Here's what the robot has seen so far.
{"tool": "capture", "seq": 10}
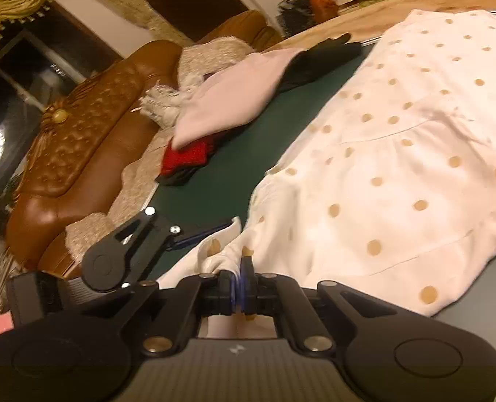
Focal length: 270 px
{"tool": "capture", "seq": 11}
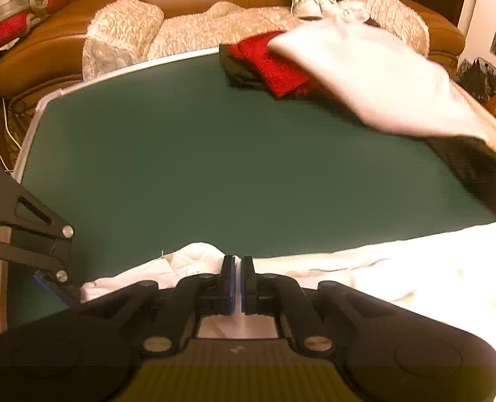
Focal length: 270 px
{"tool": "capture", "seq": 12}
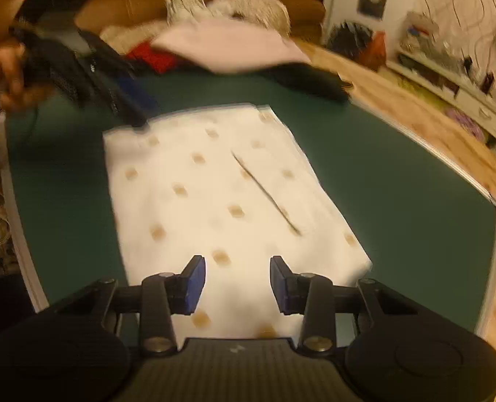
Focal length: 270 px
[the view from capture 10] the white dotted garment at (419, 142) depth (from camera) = 24 centimeters
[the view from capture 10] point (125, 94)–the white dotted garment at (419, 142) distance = 175 centimeters
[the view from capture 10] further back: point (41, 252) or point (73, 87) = Point (73, 87)
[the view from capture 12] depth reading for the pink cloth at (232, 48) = 49 centimeters
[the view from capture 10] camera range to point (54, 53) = 213 centimeters
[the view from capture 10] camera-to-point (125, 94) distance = 155 centimeters
